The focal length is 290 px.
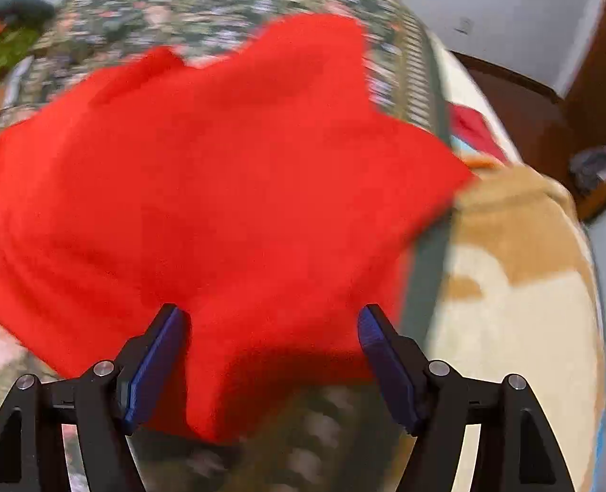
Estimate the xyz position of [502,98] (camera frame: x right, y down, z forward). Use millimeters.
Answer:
(1078, -746, 1125)

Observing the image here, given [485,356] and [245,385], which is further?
[485,356]

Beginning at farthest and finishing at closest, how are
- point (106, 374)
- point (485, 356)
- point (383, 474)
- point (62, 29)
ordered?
point (62, 29), point (485, 356), point (383, 474), point (106, 374)

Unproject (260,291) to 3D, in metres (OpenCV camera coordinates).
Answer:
(-0.018, 0.019, 0.122)

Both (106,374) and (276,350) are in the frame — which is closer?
(106,374)

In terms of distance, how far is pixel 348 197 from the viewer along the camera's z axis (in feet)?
0.478

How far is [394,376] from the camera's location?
0.081 m

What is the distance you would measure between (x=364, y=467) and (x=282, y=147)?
0.167m

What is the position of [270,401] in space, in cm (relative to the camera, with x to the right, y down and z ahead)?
(-1.2, 6.7, 11.3)

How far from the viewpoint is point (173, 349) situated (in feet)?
0.306

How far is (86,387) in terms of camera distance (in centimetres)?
5.6

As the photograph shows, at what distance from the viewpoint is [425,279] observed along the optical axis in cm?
15.9

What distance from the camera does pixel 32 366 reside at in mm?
98

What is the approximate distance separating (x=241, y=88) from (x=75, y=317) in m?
0.154

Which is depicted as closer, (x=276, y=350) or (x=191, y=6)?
(x=276, y=350)

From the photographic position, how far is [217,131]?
14.6cm

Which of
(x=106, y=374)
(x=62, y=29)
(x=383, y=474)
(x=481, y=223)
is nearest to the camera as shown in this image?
(x=106, y=374)

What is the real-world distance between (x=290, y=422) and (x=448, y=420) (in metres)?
0.077

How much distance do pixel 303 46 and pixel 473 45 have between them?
1.627 m

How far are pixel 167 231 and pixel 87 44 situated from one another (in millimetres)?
503

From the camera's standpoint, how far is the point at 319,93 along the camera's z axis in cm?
16.2

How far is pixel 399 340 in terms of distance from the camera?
0.091 metres

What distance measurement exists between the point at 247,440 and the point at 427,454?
3.35 inches
